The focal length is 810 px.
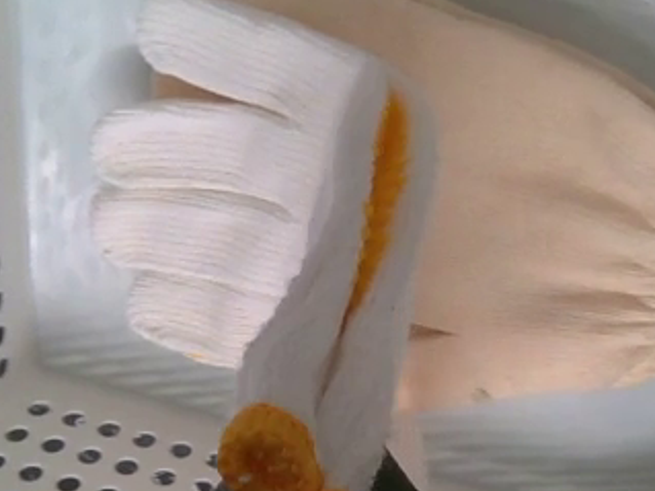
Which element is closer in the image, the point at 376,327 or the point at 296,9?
the point at 376,327

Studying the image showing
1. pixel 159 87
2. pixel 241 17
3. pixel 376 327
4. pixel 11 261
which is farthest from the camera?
pixel 11 261

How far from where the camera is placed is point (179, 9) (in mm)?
226

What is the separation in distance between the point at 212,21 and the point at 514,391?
0.484ft

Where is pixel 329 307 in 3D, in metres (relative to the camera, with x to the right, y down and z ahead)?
(0.000, 0.010, 0.128)

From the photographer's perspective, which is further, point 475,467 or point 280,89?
point 475,467

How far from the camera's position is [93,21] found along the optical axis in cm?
26.4

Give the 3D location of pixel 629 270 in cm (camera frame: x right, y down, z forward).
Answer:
(9.0, 0.8, 23.8)

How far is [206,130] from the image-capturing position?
0.782 feet

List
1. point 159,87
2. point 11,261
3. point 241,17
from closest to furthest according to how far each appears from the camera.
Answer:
point 241,17 < point 159,87 < point 11,261

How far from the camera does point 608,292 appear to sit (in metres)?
0.243

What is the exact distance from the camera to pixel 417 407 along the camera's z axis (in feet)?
0.905

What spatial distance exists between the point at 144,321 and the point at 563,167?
14.2 centimetres

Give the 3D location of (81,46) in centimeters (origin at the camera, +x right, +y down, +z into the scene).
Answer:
(-8.0, -6.4, 26.8)

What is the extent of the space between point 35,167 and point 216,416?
115 mm

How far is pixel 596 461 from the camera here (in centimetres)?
28.9

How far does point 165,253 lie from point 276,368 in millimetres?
151

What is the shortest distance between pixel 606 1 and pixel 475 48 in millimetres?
39

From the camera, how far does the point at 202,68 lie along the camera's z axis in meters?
0.231

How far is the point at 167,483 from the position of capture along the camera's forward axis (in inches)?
11.33

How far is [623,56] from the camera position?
0.763 feet

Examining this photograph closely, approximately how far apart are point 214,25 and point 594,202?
117 mm
